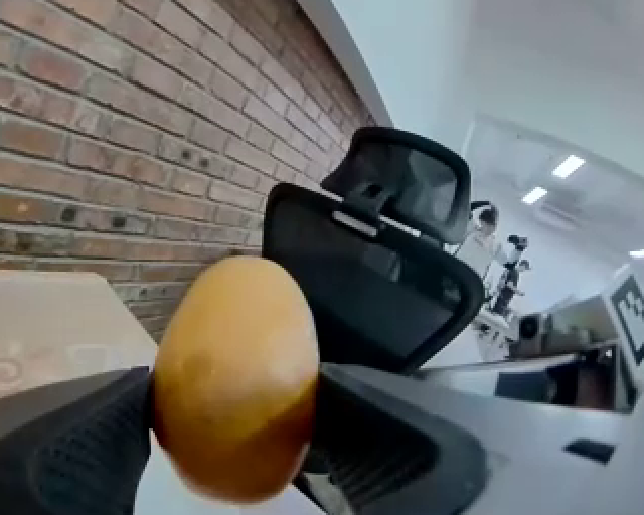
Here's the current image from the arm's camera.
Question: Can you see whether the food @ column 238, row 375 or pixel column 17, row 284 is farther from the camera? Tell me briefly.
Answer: Probably pixel column 17, row 284.

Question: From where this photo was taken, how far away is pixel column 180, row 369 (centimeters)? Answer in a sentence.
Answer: That's 8.3 centimetres.

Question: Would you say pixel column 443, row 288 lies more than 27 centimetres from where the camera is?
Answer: yes

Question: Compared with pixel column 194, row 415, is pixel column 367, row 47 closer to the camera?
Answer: no

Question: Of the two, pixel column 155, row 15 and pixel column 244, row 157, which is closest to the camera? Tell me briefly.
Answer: Pixel column 155, row 15, I think.

